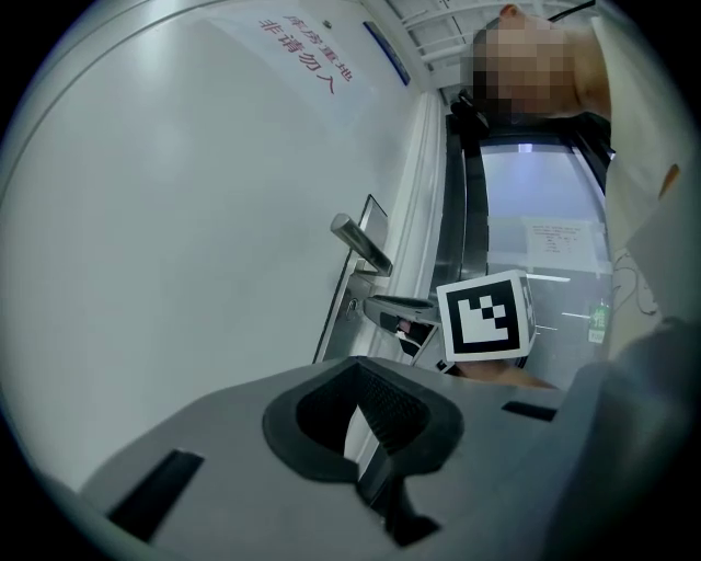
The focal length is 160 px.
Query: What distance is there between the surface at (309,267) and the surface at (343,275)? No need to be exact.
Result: approx. 0.06 m
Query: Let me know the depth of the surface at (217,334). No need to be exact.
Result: approx. 0.13 m
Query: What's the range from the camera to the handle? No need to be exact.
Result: approx. 0.19 m
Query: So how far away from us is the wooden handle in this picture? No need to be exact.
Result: not in this picture
